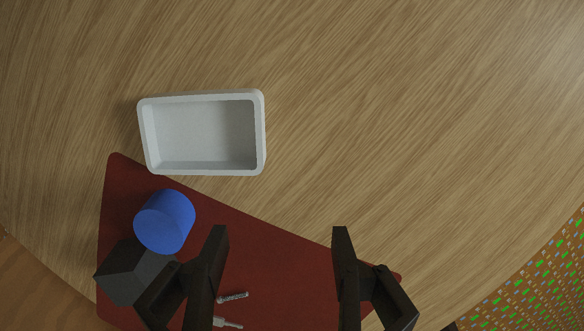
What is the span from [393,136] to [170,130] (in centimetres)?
19.1

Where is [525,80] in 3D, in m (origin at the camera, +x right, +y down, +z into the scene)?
(0.220, -0.080, 0.213)

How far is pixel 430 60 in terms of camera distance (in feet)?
0.701

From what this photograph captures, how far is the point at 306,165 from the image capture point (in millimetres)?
255

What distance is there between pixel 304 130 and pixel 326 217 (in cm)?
8.7

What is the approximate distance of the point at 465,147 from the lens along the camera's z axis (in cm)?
24.3

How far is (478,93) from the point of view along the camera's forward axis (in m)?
0.222

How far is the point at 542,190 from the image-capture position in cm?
26.0

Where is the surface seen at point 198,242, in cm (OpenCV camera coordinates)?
(-9.7, 8.0, 29.4)

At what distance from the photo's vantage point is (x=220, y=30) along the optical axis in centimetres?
21.0

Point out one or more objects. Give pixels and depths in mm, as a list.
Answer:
- key (222, 323): 346 mm
- block (129, 270): 234 mm
- cylinder (164, 221): 238 mm
- bolt (231, 297): 318 mm
- tray (204, 132): 242 mm

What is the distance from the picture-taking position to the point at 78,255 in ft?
1.044

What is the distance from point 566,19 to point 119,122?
0.450m

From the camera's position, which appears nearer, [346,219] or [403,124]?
[403,124]

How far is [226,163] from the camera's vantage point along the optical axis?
24.7cm

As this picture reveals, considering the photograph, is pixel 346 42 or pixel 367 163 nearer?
pixel 346 42

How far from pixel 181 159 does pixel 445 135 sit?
23.6cm

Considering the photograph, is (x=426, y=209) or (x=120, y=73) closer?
(x=120, y=73)
